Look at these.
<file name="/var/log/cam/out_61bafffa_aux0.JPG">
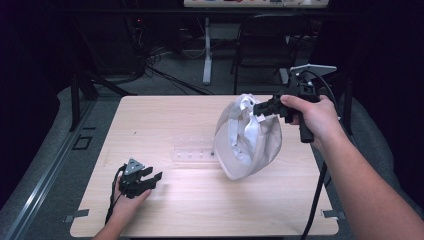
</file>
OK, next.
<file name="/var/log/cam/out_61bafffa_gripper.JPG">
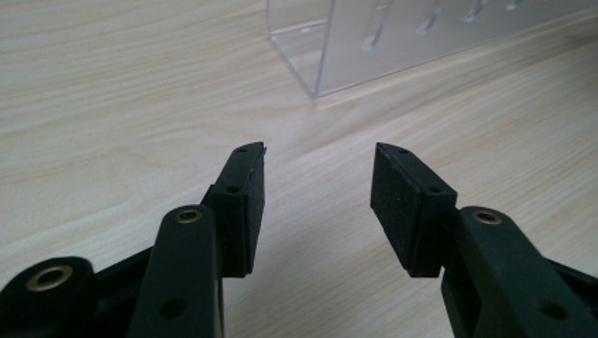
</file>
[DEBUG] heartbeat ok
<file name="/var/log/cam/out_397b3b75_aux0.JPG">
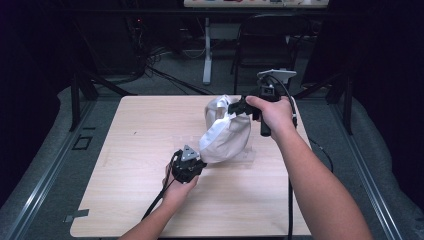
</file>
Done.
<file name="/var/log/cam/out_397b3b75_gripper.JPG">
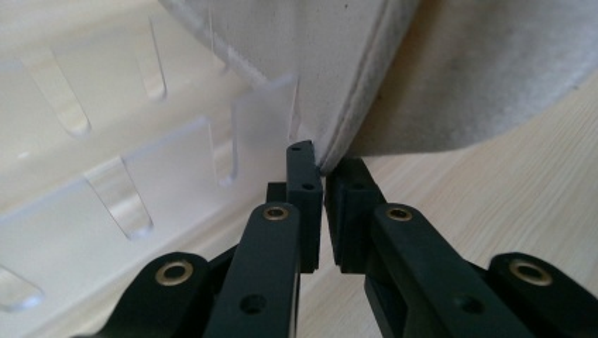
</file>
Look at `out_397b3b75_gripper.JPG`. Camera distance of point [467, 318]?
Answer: Looks like 0.048 m.
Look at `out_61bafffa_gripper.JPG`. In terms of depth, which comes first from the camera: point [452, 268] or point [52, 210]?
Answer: Point [452, 268], I think.
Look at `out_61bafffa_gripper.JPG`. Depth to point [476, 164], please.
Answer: That's 0.166 m.
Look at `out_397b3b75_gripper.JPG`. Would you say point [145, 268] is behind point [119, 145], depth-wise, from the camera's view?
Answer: no
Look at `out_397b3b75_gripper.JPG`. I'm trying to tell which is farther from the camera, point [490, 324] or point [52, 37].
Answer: Point [52, 37] is further.
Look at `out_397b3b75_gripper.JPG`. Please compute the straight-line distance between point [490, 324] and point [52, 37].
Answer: About 0.302 m apart.
